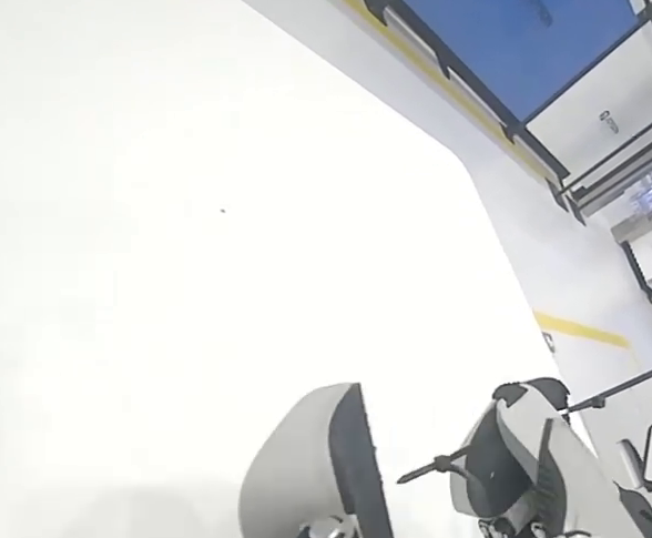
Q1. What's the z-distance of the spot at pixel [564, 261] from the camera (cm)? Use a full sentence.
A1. The distance between the lens and the spot at pixel [564, 261] is 265.8 cm.

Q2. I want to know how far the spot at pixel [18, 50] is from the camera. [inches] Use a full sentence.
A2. In camera coordinates, the spot at pixel [18, 50] has a depth of 11.1 in.

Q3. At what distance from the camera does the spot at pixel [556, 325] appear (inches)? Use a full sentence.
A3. The estimated depth of the spot at pixel [556, 325] from the camera is 84.5 in.

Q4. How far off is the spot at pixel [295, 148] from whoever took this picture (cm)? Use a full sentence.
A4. From where the picture was taken, the spot at pixel [295, 148] is about 40.3 cm away.

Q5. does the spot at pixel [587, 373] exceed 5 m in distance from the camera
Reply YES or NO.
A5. NO.

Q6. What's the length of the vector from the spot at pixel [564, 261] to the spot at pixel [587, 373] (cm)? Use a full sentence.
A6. The distance of the spot at pixel [564, 261] from the spot at pixel [587, 373] is about 78.2 cm.

